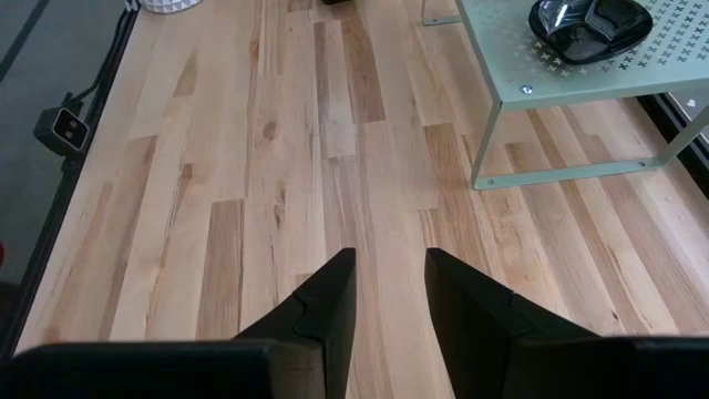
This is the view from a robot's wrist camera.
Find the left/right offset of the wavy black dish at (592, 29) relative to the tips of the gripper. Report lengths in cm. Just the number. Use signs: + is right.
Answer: +17.5
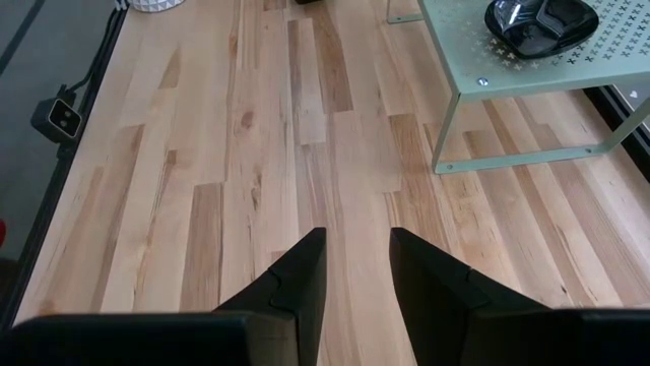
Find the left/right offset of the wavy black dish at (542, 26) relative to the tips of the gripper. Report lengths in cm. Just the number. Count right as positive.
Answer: +17.5
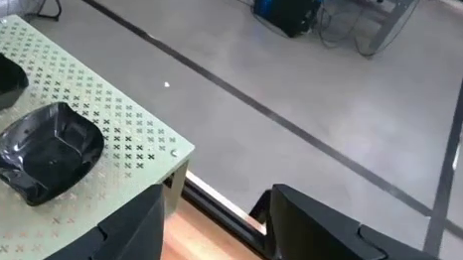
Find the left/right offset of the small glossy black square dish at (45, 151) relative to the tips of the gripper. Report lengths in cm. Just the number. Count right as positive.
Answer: -14.3
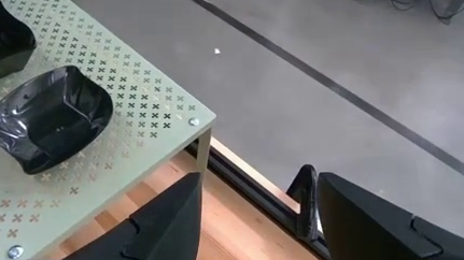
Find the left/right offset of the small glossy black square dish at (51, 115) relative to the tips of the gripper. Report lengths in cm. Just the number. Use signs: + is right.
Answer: -16.5
